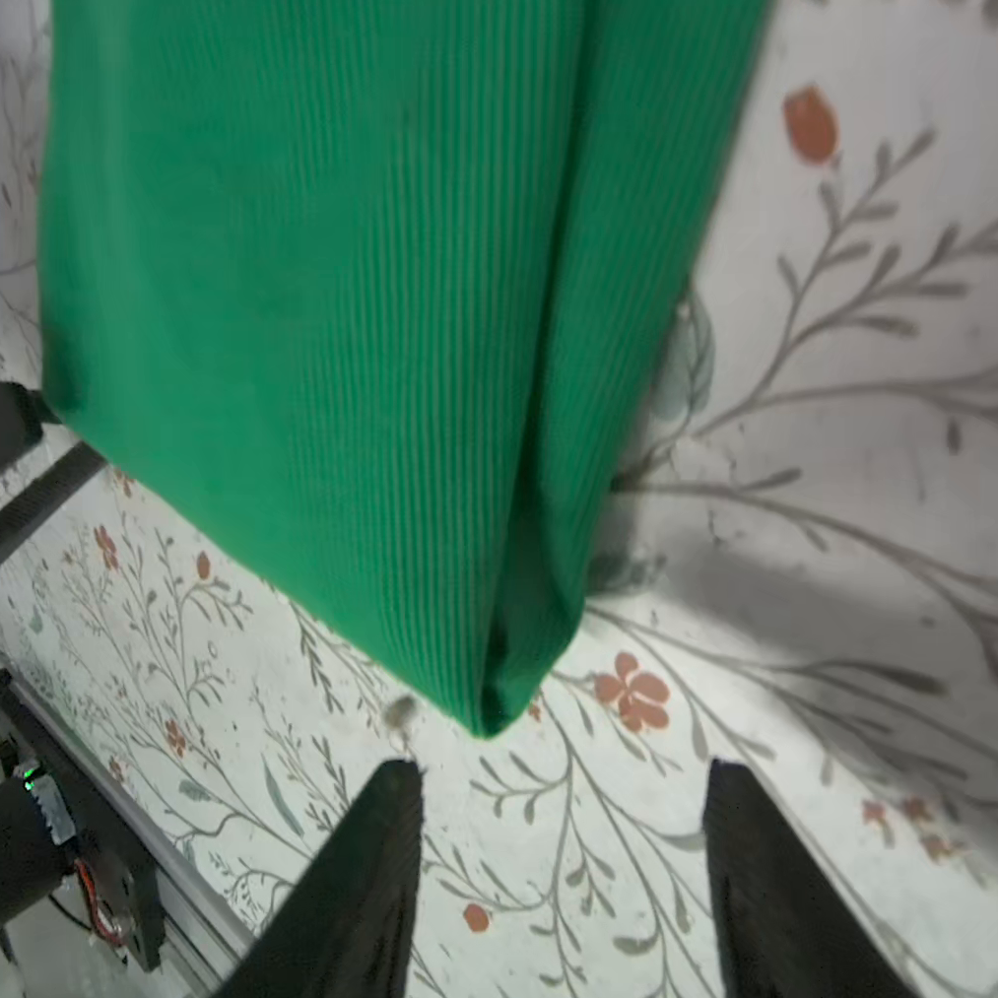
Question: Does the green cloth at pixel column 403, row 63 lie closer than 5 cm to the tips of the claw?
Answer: no

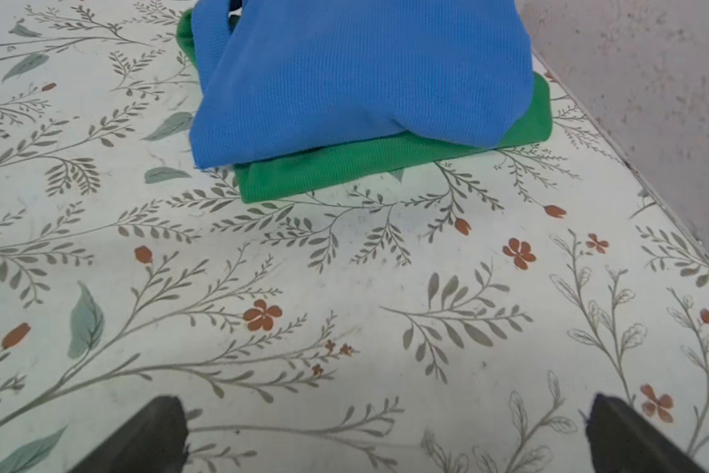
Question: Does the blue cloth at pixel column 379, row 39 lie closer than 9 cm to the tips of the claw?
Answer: no

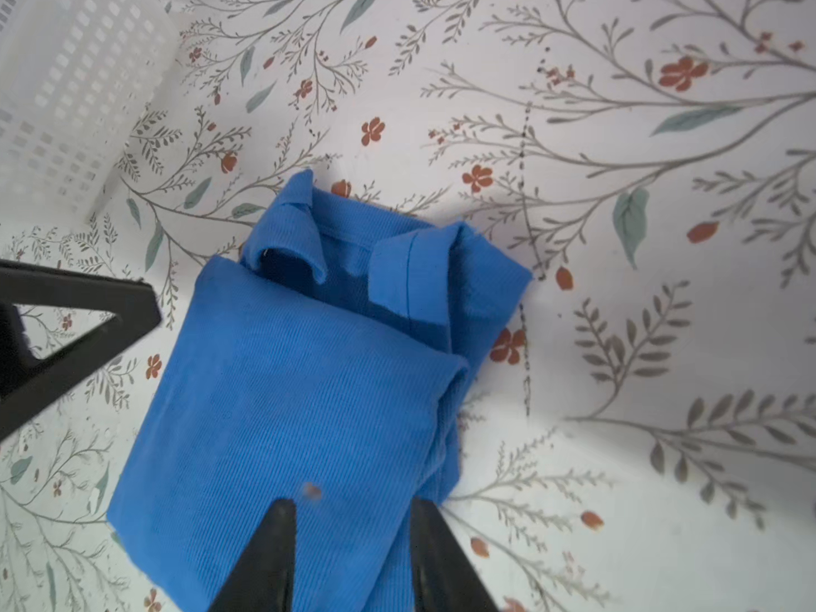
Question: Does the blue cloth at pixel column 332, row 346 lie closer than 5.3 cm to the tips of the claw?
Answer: no

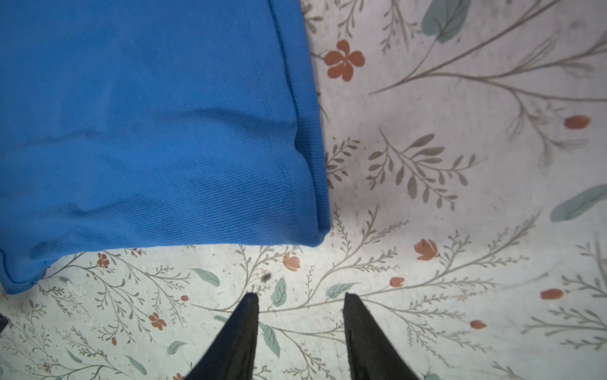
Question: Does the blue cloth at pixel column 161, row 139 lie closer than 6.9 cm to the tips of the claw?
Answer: no

